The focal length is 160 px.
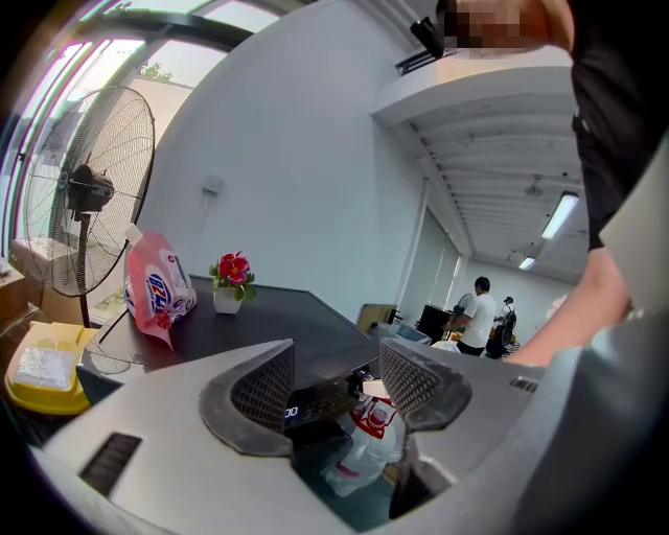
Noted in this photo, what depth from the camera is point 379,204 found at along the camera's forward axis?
134.8 cm

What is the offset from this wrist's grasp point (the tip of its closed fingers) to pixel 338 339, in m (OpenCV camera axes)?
(-0.005, 0.130, 0.262)

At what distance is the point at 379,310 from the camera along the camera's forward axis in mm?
1603

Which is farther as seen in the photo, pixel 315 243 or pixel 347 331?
pixel 315 243

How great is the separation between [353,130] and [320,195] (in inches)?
25.88

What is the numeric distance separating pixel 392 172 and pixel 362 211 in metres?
0.599

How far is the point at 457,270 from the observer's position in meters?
4.225

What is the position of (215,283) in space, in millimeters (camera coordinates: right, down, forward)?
(-251, 37, 279)

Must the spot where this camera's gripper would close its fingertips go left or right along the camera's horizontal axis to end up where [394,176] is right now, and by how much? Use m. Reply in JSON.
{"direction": "right", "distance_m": 0.569}

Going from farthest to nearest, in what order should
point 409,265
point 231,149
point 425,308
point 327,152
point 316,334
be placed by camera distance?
1. point 425,308
2. point 409,265
3. point 327,152
4. point 231,149
5. point 316,334

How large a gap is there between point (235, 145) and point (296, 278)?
859mm

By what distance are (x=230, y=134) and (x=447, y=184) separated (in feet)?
8.917

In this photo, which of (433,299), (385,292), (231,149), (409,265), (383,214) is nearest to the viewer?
(231,149)

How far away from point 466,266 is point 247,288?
5733 mm

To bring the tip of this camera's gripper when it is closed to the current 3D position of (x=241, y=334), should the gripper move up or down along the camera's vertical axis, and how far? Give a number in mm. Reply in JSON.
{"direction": "down", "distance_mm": 85}

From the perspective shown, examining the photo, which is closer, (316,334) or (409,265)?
(316,334)

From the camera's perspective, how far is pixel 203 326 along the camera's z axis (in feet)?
0.795

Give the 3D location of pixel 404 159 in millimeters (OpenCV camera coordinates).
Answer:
(732, -1164, 1449)

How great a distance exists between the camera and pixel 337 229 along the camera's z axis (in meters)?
1.125

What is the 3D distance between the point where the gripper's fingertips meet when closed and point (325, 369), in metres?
0.193

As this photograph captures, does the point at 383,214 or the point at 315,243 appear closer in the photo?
the point at 315,243

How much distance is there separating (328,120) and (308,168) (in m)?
0.429

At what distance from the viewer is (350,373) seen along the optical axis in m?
0.261

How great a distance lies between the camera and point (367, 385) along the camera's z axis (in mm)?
263

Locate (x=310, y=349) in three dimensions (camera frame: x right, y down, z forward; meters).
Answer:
(-0.053, 0.173, 0.300)

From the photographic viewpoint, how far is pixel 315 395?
20.9 cm

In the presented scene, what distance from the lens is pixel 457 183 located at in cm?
183.9
